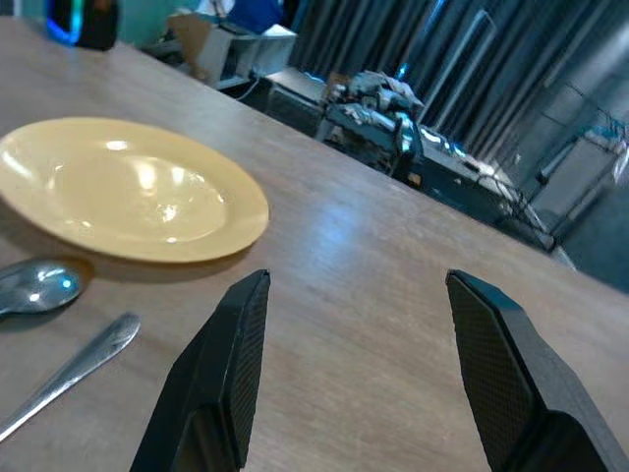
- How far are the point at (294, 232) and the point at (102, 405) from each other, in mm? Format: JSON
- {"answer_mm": 227}
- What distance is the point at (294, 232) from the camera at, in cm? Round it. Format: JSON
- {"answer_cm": 38}
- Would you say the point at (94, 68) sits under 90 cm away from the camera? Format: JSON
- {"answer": true}
